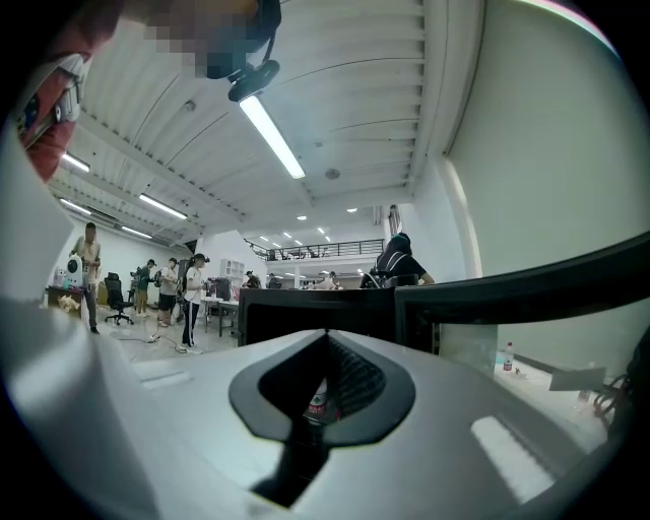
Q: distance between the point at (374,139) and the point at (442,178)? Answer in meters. ~0.992 meters
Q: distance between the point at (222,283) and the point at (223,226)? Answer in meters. ~1.622 meters
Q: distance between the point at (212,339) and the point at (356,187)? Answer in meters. ~4.165 meters
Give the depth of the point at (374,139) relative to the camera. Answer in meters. ~1.676 meters
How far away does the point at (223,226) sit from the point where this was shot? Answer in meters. ~3.813 meters
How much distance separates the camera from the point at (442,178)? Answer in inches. ~54.6 inches
